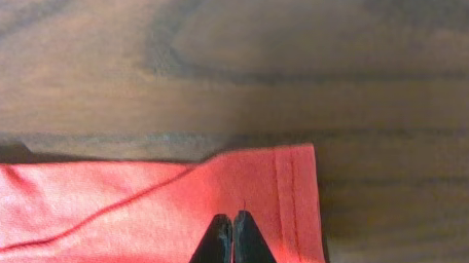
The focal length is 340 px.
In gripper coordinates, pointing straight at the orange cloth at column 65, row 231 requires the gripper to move down.
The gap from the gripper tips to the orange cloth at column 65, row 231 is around 0.075 m.
